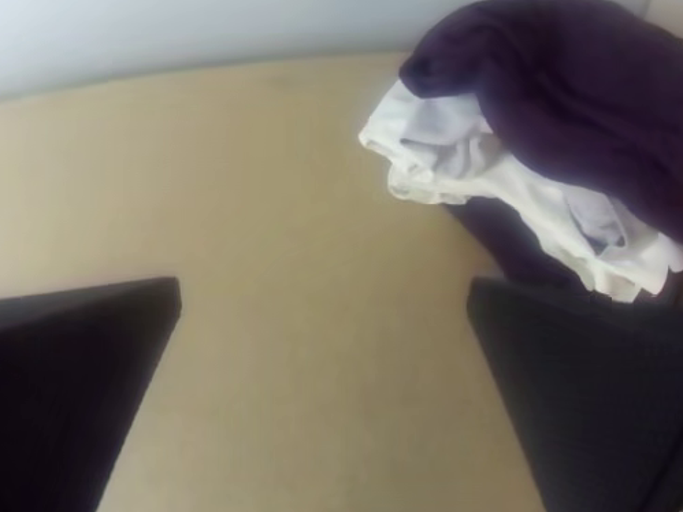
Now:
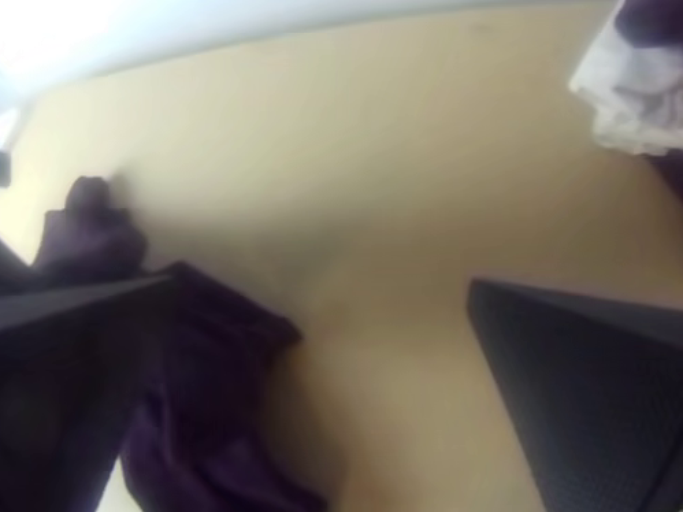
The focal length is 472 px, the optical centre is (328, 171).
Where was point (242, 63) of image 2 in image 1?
[40, 117]
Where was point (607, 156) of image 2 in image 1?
[405, 208]
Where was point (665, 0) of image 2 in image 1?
[456, 49]
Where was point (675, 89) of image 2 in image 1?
[469, 138]
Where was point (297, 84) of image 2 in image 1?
[90, 139]
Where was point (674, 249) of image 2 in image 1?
hidden
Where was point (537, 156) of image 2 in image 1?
[327, 212]
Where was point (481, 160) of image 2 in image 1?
[269, 218]
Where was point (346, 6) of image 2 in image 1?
[147, 58]
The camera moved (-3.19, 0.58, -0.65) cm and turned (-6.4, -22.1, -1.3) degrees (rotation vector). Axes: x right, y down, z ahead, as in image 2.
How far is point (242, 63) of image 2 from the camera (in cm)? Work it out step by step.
Same point in image 1: (40, 117)
Lens distortion: too large to triangulate
Depth ≈ 64.6 cm
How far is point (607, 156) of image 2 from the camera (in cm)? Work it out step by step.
Same point in image 1: (405, 208)
Lens distortion: too large to triangulate
Depth ≈ 37.8 cm
